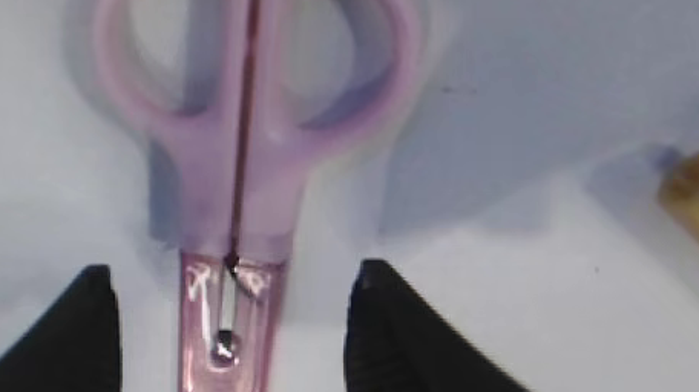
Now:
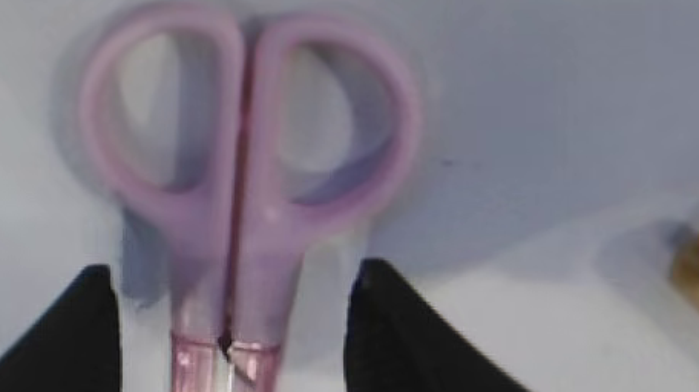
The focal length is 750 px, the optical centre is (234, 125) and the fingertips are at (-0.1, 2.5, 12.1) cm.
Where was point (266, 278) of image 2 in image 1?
[271, 198]
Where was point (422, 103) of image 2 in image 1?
[421, 31]
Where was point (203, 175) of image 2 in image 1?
[211, 99]
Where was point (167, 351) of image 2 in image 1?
[176, 286]
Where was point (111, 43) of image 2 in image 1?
out of view
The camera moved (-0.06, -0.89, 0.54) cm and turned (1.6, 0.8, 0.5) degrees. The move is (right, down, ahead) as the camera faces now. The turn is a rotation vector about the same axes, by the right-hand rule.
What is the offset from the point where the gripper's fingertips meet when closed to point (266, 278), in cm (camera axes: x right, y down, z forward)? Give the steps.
Match in image 1: (271, 198)
Lens distortion: small
With the camera's turn undone = (271, 198) rotated by (-1.6, -0.8, -0.5) degrees = (261, 219)
Parallax in y = 219 − 278 = -59 px
Pixels from centre = 219 − 125 = 94 px
Depth = (focal length × move down − pixels from centre × move ahead) ÷ parallax = (750 × (-0.89) − 94 × 0.54) ÷ (-59) = (-667.5 − 50.76) ÷ (-59) = -718.26 ÷ (-59) = 12.2 cm
Right of the camera = (x − centre x) × depth ÷ focal length = (266 − 234) × 12.2 ÷ 750 = 0.5 cm
Down from the camera = (y − centre y) × depth ÷ focal length = (278 − 125) × 12.2 ÷ 750 = 2.5 cm
From the fingertips = (right, down, depth) − fingertips = (0.5, 2.5, 12.2) − (-0.1, 2.5, 12.1) = (0.6, 0.0, 0.1) cm
Between the fingers? yes
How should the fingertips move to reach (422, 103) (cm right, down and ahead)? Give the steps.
Match in image 1: (421, 31)
Lens distortion: small
With the camera's turn undone = (421, 31) rotated by (-1.6, -0.8, -0.5) degrees = (409, 51)
Parallax in y = 51 − 103 = -52 px
Pixels from centre = 51 − 125 = -74 px
Depth = (focal length × move down − pixels from centre × move ahead) ÷ parallax = (750 × (-0.89) − (-74) × 0.54) ÷ (-52) = (-667.5 − (-39.96)) ÷ (-52) = -627.54 ÷ (-52) = 12.1 cm
Right of the camera = (x − centre x) × depth ÷ focal length = (422 − 234) × 12.1 ÷ 750 = 3.0 cm
Down from the camera = (y − centre y) × depth ÷ focal length = (103 − 125) × 12.1 ÷ 750 = -0.4 cm
From the fingertips = (right, down, depth) − fingertips = (3.0, -0.4, 12.1) − (-0.1, 2.5, 12.1) = (3.1, -2.9, 0.0) cm
Between the fingers? no
